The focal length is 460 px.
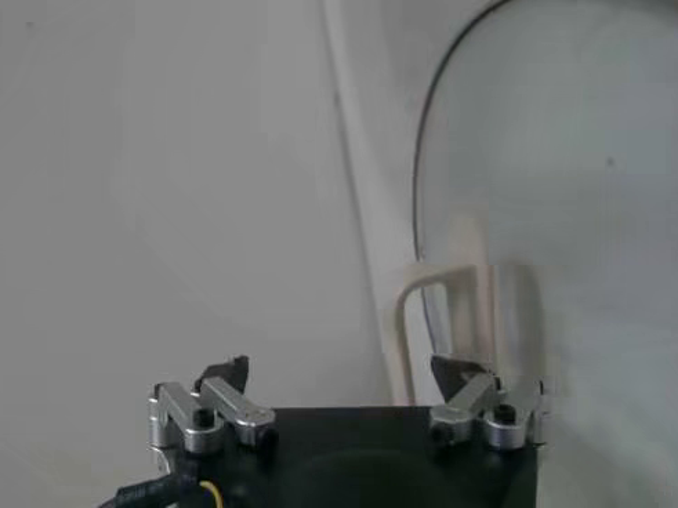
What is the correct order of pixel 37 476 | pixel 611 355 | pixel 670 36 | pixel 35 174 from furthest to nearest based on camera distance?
pixel 37 476 → pixel 35 174 → pixel 611 355 → pixel 670 36

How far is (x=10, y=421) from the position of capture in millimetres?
528

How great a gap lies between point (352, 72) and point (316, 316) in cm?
29.3

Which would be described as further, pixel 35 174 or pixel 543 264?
pixel 35 174

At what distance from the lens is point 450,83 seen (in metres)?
0.252

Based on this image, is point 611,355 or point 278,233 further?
point 278,233

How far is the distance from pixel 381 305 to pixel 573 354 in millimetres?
357

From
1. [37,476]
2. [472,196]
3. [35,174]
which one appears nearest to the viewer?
[472,196]

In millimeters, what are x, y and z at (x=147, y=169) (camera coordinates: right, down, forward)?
(-220, -97, 509)

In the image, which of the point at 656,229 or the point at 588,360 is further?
the point at 588,360

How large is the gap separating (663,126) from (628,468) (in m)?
0.127

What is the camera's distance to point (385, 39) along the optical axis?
33.7cm

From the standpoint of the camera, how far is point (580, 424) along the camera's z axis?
0.656 ft

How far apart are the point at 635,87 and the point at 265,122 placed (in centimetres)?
43.5

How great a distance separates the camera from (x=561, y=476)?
222 mm

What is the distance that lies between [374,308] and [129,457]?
372mm

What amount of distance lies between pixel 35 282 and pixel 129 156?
18.4 cm

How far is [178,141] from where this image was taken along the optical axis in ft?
1.677

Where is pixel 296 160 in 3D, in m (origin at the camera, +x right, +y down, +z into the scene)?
(-0.052, -0.110, 0.541)

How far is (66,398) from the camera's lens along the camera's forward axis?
0.537 metres

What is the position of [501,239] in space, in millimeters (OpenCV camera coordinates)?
(81, -7, 234)

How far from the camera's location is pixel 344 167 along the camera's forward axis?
55.4cm

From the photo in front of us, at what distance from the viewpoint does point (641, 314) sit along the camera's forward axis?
0.514 ft
